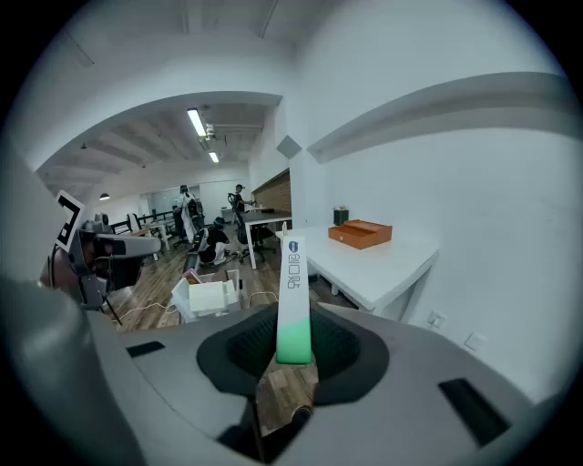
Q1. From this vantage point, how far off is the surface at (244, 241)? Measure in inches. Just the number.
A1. 90

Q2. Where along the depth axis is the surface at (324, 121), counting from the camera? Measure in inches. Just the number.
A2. 38

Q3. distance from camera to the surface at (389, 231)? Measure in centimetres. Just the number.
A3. 69

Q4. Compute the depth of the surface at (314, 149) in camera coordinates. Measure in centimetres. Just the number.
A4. 135

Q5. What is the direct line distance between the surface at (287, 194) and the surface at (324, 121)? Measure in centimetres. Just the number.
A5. 165

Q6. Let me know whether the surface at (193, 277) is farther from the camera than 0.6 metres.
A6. yes

